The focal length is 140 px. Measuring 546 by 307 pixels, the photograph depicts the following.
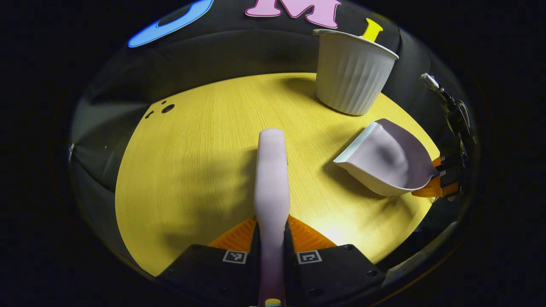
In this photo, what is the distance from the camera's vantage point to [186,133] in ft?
0.931

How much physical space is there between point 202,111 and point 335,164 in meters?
0.367

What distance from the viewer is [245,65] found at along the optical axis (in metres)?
0.376

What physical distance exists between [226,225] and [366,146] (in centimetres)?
31.7

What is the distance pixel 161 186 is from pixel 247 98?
0.337 m

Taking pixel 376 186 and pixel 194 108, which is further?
pixel 194 108

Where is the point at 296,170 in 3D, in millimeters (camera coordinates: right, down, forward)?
(41, 28, 229)

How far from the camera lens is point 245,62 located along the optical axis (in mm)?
362

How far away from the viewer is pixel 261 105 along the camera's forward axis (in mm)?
336

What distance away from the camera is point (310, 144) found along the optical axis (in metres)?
0.262

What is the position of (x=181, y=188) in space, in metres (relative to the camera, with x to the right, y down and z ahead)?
(-0.164, 0.067, 0.199)

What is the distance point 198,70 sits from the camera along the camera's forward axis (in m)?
0.321

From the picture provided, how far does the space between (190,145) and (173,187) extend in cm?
11.5

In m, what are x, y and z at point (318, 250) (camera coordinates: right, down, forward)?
(0.032, 0.074, 0.068)

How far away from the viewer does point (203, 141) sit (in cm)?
26.9

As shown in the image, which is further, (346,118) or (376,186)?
(346,118)

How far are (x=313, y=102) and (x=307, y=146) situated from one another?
0.591 ft

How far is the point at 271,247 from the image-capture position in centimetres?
9.1

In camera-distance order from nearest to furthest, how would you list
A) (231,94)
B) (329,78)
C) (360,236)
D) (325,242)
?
(325,242), (360,236), (329,78), (231,94)

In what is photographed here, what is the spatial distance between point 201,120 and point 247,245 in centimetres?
33.4

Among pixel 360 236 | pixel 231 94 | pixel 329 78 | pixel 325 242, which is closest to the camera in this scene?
pixel 325 242

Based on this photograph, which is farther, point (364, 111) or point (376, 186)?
point (364, 111)

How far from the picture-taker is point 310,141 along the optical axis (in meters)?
0.265
